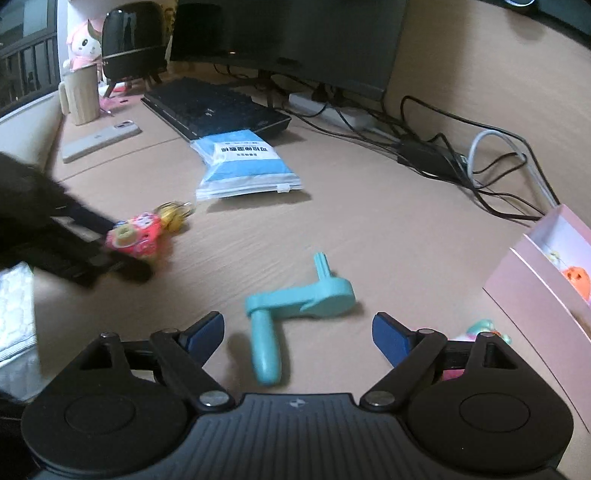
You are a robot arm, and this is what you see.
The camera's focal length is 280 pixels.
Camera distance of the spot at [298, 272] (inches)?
8.3 inches
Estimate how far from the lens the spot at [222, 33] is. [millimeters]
453 millimeters
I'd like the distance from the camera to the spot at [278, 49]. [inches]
15.2 inches
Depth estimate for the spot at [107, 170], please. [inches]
12.1 inches
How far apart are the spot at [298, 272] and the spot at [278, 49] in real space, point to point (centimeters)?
38.1 centimeters
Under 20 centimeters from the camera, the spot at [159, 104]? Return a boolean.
False
